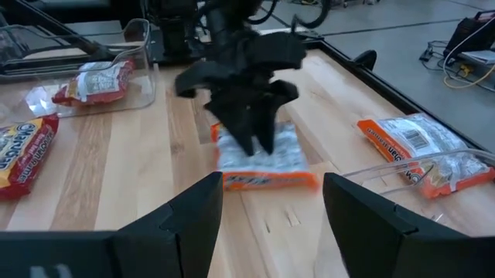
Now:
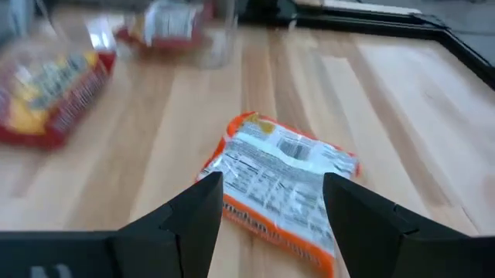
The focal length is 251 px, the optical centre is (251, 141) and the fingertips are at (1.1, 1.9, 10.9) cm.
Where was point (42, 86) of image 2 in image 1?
[2, 152]
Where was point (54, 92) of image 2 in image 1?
[12, 154]
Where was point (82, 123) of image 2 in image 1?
[40, 173]
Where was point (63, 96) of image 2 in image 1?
[20, 156]
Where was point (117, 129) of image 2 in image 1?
[70, 171]
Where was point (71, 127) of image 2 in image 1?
[31, 178]
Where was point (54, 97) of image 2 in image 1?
[13, 158]
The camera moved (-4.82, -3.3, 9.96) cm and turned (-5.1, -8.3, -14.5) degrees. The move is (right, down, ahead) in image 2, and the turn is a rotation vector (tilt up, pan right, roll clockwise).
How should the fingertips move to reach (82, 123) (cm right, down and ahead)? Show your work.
Match in image 1: (40, 173)
Lens distortion: small
With the camera's turn undone = (40, 173) rotated by (5.1, 8.3, 14.5) degrees = (97, 105)
Disparity in y = 105 - 123 = -18 px
Pixels from centre = 105 - 141 = -36 px
Depth = (focal length · move down - pixels from centre · move ahead) / disparity = (251 · (-3.3) - (-36) · 9.96) / (-18) = (-828.3 - (-358.56)) / (-18) = -469.74 / (-18) = 26.1 cm
Right of the camera ≈ -17.8 cm
Down from the camera ≈ -1.8 cm
Offset = (right, down, depth) - fingertips = (-17.8, -1.8, 26.1) - (1.1, 1.9, 10.9) = (-18.9, -3.7, 15.2) cm
Is that point where the fingertips would close? no
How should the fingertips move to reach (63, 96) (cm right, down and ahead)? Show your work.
Match in image 1: (20, 156)
Lens distortion: small, but the point shifts too little to triangulate reliably
Depth by eye ≈ 23.6 cm
Right of the camera ≈ -17.9 cm
Down from the camera ≈ -4.2 cm
Offset = (right, down, depth) - fingertips = (-17.9, -4.2, 23.6) - (1.1, 1.9, 10.9) = (-19.0, -6.1, 12.7) cm
Is that point where the fingertips would close? no
